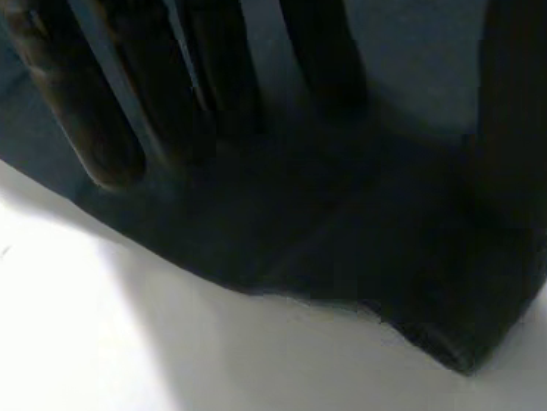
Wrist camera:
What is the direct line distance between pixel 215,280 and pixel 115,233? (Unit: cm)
4.6cm.

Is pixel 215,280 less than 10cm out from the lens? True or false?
False.

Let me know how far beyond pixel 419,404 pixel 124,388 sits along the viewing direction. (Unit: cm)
2.2cm.

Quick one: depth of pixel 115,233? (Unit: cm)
19.5cm.

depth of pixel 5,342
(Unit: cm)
17.9cm.

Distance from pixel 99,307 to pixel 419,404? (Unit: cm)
9.9cm.

